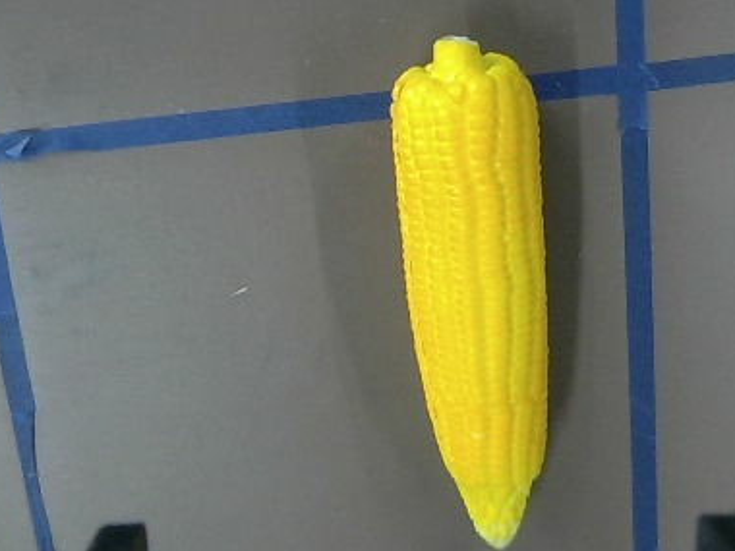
sensor-to-spot at (610, 283) distance - 34 centimeters
the spot at (207, 536) vs the spot at (523, 231) closest - the spot at (523, 231)
Distance (the spot at (674, 261), the spot at (252, 116)) - 17 centimeters
the spot at (706, 366) depth (from camera) - 35 centimeters
measured depth of the spot at (95, 234) - 33 centimeters
